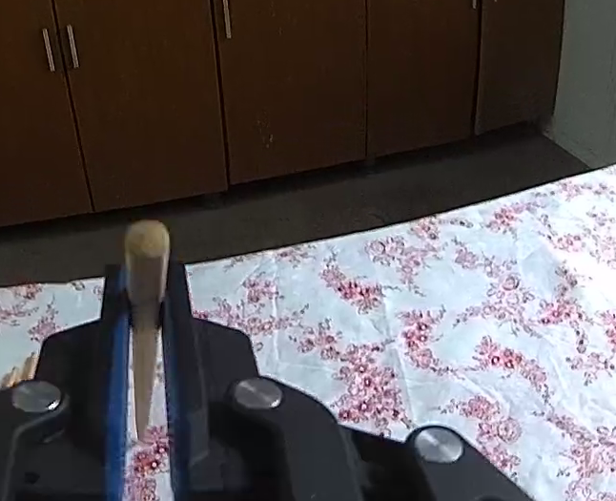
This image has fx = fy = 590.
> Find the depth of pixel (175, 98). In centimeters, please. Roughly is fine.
roughly 142 cm
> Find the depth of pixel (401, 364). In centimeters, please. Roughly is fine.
roughly 38 cm
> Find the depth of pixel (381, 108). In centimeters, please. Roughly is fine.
roughly 165 cm
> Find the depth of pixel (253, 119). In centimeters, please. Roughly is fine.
roughly 153 cm
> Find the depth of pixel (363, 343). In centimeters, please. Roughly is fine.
roughly 40 cm
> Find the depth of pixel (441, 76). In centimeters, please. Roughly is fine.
roughly 166 cm
